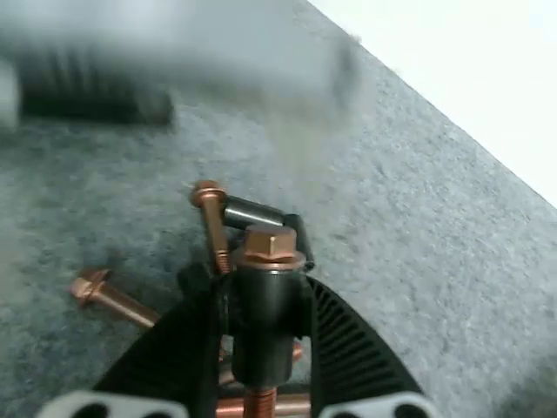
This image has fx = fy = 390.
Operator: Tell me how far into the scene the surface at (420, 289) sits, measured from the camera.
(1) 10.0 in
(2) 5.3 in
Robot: 1
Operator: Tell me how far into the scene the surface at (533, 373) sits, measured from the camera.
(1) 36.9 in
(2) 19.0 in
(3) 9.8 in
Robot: 3
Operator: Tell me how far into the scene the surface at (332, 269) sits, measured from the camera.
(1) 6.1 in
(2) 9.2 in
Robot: 2
